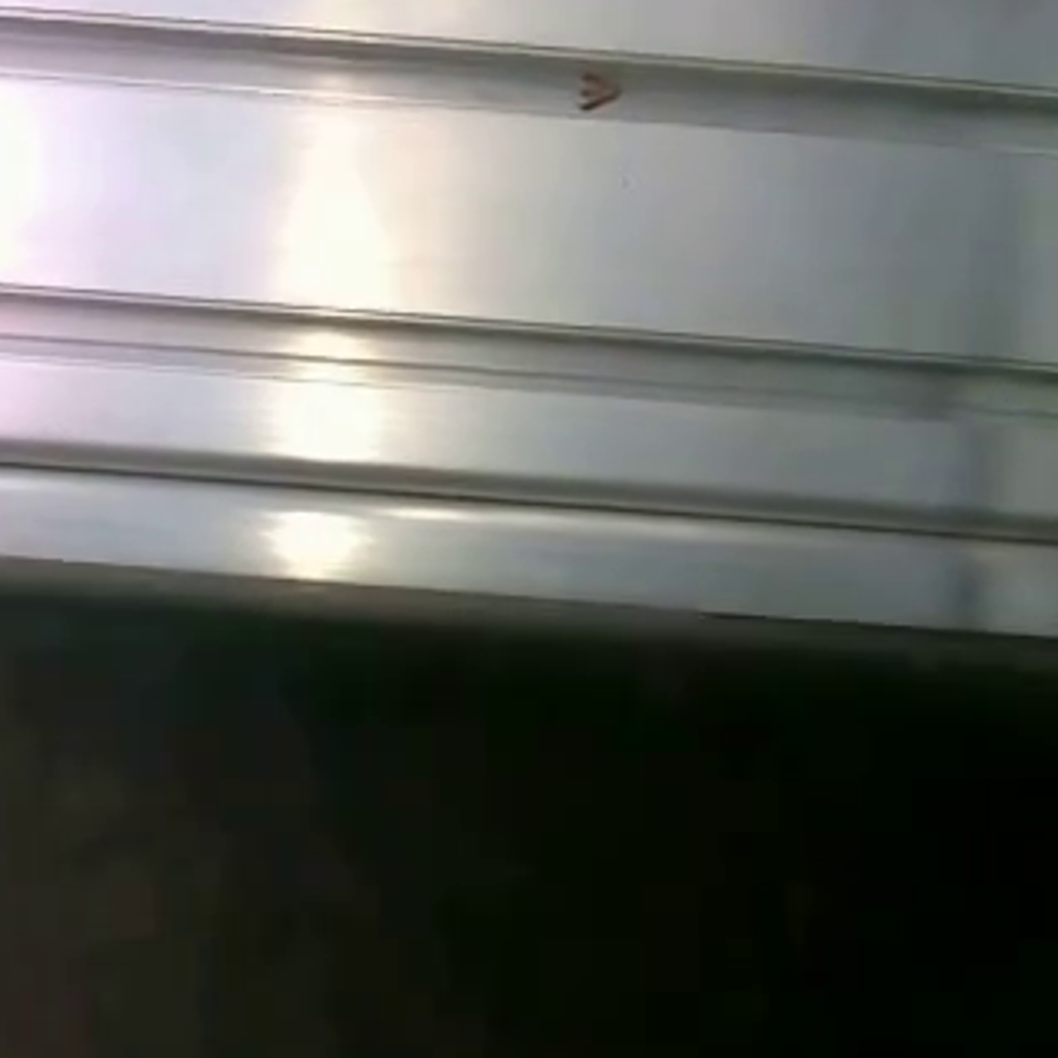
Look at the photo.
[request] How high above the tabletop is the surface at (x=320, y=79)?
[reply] 0.0 centimetres
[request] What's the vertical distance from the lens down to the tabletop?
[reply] 19.7 centimetres
